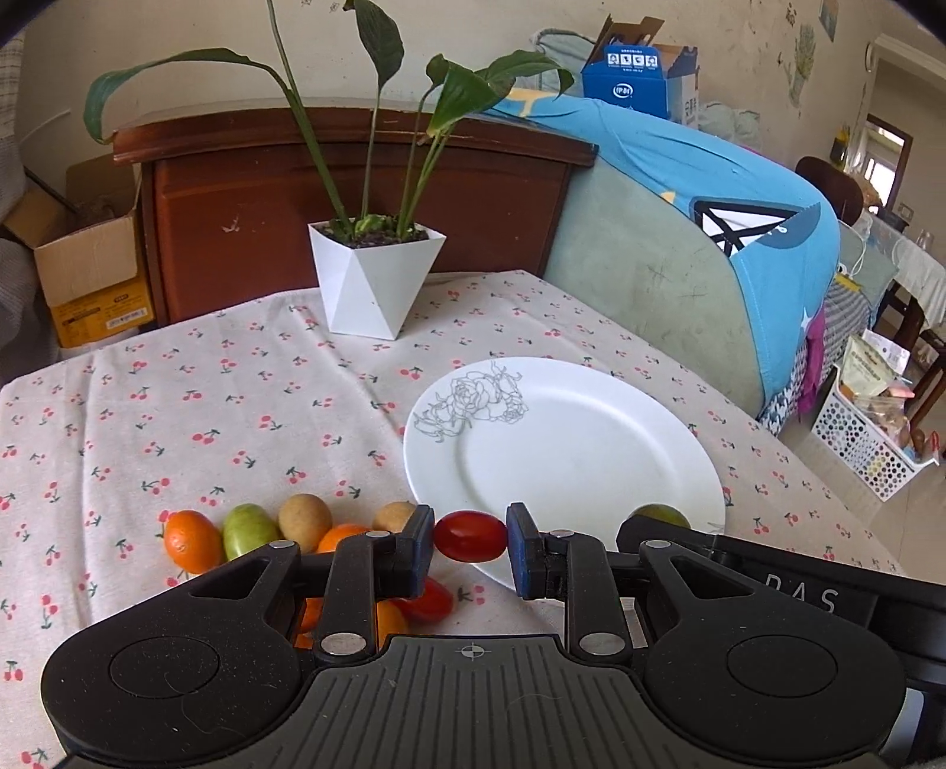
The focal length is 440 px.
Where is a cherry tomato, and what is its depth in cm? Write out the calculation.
Location: (465, 535)
Endpoints: (470, 510), (470, 562)
Apparent span = 562 - 510 = 52 px
Real span: about 1.7 cm
Depth = focal length * real span / apparent span = 440 * 1.7 / 52 = 14.4 cm
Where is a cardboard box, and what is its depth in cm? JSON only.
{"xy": [628, 70], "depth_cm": 46.5}
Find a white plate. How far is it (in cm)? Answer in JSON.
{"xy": [569, 442], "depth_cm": 28.6}
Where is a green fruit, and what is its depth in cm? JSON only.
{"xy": [248, 527], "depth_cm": 17.1}
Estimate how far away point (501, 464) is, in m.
0.26
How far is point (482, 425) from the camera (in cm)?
28.3
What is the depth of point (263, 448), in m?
0.24
